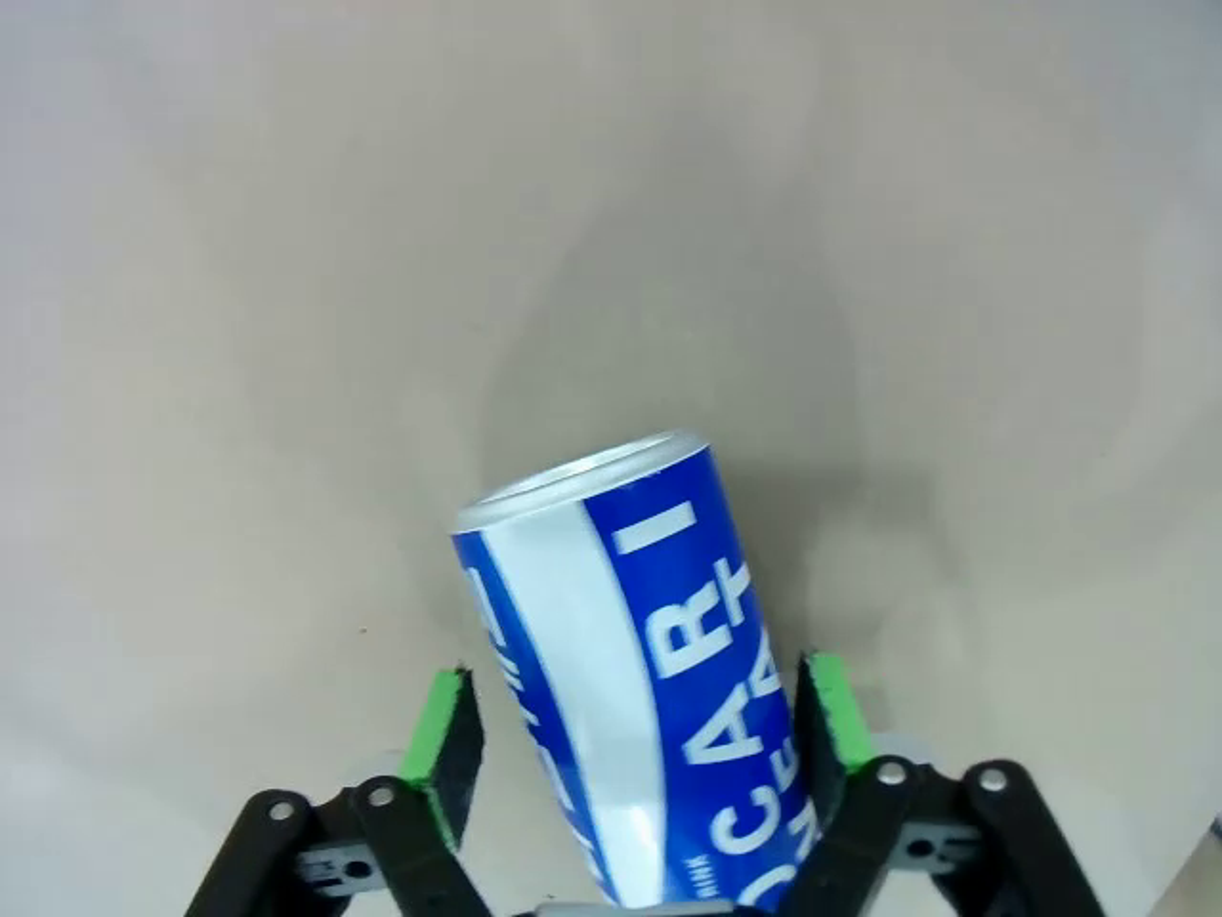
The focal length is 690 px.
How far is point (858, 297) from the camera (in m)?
0.143
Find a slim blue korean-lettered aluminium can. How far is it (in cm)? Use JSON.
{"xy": [604, 568], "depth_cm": 10.6}
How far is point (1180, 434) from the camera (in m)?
0.135
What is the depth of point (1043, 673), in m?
0.149
